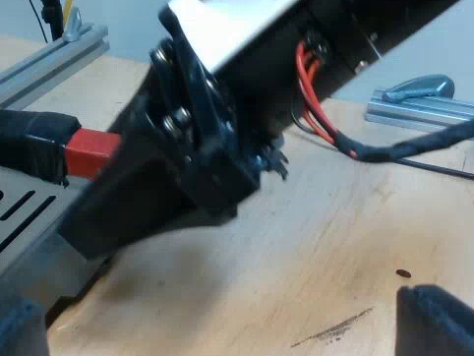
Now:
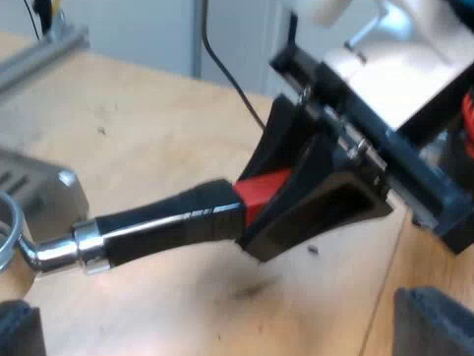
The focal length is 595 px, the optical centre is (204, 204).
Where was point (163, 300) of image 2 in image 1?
[228, 343]
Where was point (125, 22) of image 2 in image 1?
[137, 29]
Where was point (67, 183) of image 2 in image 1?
hidden
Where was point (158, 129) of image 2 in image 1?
hidden
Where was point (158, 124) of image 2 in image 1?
hidden
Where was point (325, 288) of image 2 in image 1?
hidden
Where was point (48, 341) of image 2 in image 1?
out of view
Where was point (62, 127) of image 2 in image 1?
hidden
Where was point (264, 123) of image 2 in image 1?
hidden
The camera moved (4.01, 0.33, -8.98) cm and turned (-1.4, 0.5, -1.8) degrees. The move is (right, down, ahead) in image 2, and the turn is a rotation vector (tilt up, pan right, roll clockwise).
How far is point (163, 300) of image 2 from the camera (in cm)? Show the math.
Same point in image 1: (228, 343)
Lens distortion: small
Without the rotation = (228, 343) rotated by (1.4, -0.5, 1.8) degrees = (219, 328)
Disparity in x = 219 - 163 = 56 px
Pixels from centre = 219 - 204 = 15 px
Depth = (focal length * move right - pixels from centre * move ahead) / disparity = (595 * 4.01 - 15 * (-8.98)) / 56 = (2385.95 - (-134.7)) / 56 = 2520.65 / 56 = 45.0 cm
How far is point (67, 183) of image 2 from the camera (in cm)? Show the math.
Same point in image 1: hidden, so can't triangulate
Estimated depth: about 48.5 cm
